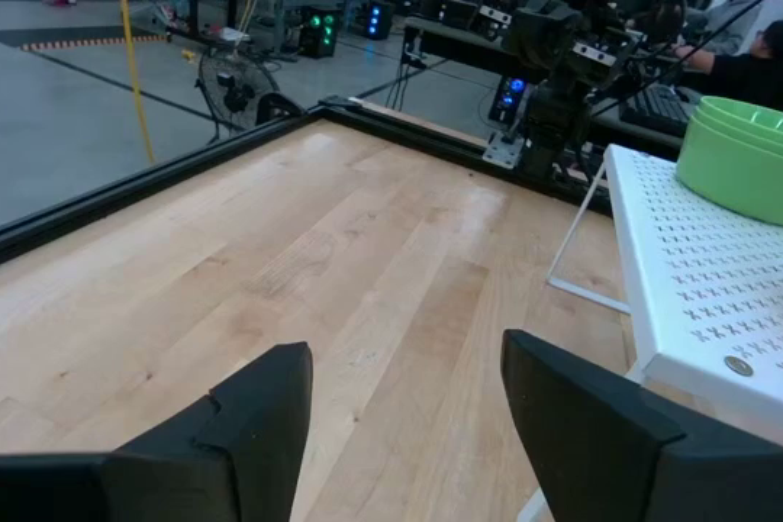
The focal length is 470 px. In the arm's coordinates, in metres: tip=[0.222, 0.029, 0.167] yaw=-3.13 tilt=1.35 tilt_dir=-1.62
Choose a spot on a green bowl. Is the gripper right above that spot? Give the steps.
Green bowl: at (756, 181)
Where the gripper would land: below the image
Error right in the image ≈ 0.281 m
Error up in the image ≈ 0.233 m
Image right, in the arm's axes = (cos(yaw), sin(yaw)) = (cos(-3.13), sin(-3.13)) = (-1.000, -0.012)
Image up, in the arm's axes = (-sin(yaw), cos(yaw)) = (0.012, -1.000)
Move = error right * image right + error up * image up = 0.281 * (-1.000, -0.012) + 0.233 * (0.012, -1.000) = (-0.278, -0.236) m
Target = tip + move = (0.222, 0.029) + (-0.278, -0.236) = (-0.056, -0.207) m
Length of the move = sqrt((-0.278)^2 + (-0.236)^2) = 0.365 m
Lined up (within 0.02 m)? 0.365 >= 0.02, so no
